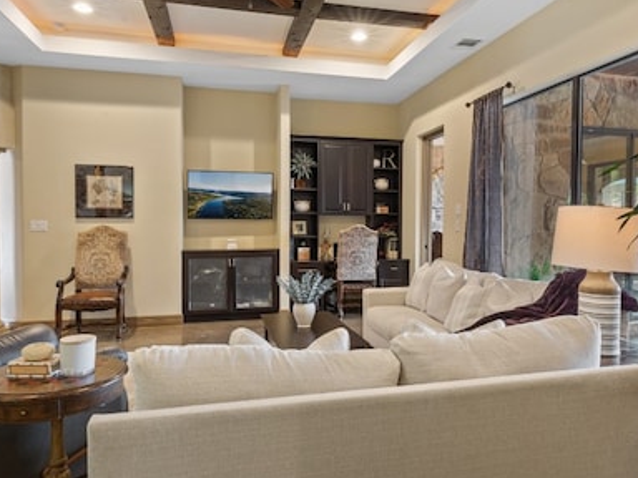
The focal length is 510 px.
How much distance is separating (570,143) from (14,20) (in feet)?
15.7

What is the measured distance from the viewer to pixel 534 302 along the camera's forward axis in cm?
311

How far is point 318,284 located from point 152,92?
356 cm

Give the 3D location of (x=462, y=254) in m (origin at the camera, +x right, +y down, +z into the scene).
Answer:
(1.57, 0.18, 5.40)

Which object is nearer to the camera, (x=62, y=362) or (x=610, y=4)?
(x=62, y=362)

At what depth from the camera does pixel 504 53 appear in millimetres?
4653

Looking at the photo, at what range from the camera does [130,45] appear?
18.2 ft

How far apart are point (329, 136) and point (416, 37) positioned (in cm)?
205

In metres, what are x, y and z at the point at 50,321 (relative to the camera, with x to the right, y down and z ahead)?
(-3.07, 0.96, 5.98)

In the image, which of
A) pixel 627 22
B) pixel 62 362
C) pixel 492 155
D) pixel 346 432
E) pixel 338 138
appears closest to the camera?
pixel 346 432

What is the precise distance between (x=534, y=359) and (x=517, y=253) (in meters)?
3.28

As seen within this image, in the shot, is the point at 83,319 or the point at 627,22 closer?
the point at 627,22

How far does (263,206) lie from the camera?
679cm

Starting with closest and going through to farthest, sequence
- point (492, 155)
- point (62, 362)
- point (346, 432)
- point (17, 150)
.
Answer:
1. point (346, 432)
2. point (62, 362)
3. point (492, 155)
4. point (17, 150)

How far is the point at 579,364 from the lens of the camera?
164cm

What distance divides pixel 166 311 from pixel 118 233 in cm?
108

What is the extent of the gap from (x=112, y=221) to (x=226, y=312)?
5.66 feet

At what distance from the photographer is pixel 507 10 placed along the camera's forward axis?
13.5 feet

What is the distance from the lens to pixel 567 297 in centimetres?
282

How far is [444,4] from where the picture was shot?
4.61 m

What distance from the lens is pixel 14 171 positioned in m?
5.95

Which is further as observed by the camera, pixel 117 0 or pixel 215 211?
pixel 215 211

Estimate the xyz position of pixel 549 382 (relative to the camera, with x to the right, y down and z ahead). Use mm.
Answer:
(696, 434, 1465)
